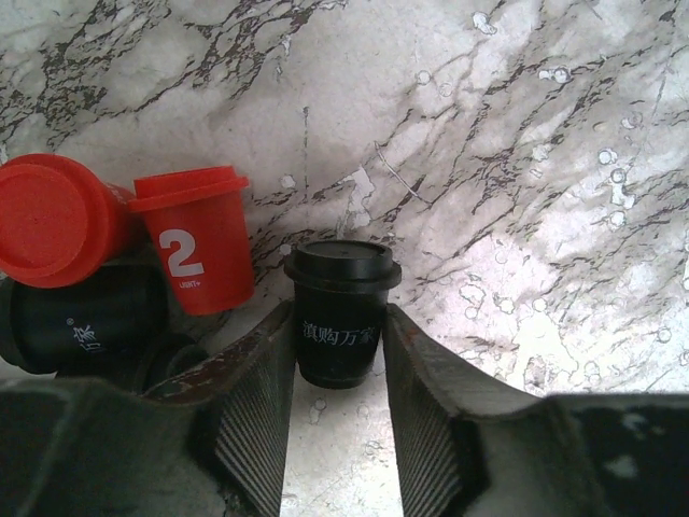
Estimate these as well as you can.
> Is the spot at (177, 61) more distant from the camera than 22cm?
No
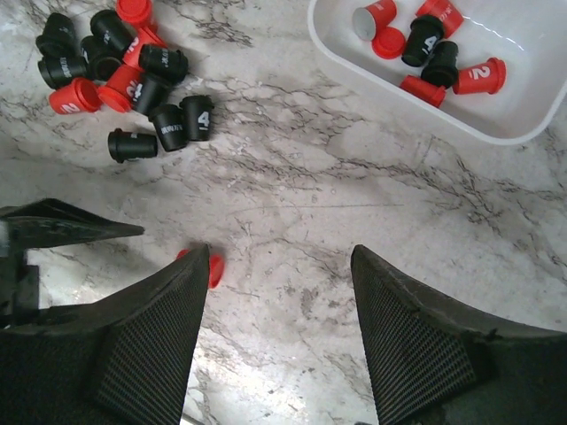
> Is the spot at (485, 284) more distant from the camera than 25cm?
Yes
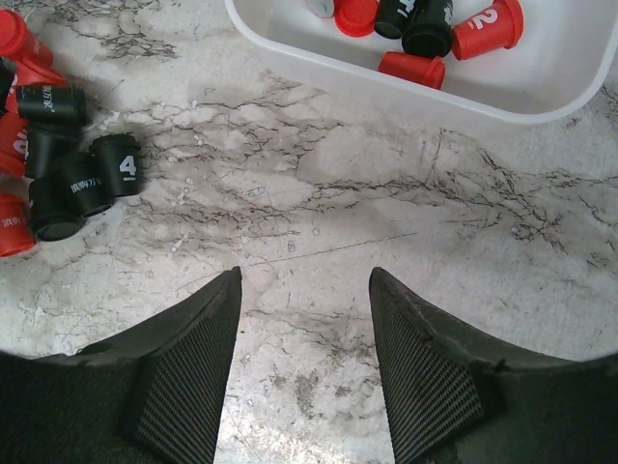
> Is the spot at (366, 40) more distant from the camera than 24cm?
Yes
